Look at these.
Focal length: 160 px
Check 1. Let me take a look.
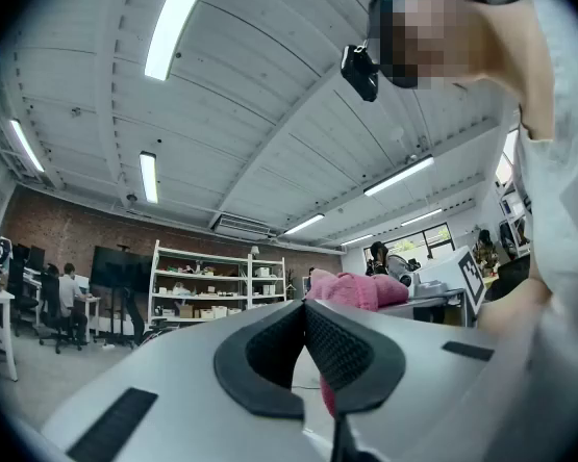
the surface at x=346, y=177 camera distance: 2.7m
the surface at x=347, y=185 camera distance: 2.9m
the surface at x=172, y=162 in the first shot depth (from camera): 2.1m
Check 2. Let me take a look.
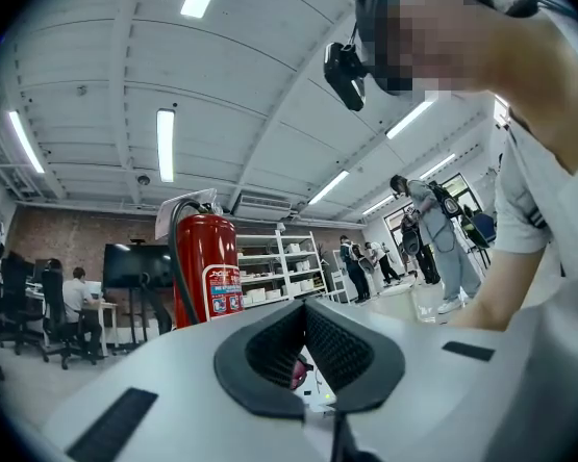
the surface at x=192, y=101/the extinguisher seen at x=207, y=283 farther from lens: the surface at x=192, y=101
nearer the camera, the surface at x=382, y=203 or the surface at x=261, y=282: the surface at x=261, y=282
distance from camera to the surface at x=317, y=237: 5.0m
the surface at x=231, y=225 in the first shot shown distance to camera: 3.8m
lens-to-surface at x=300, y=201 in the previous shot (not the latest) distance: 3.4m
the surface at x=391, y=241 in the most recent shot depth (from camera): 5.2m
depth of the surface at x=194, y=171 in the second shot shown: 2.7m
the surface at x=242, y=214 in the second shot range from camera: 3.9m
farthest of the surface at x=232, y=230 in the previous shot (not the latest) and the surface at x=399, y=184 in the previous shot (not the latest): the surface at x=232, y=230 in the previous shot (not the latest)
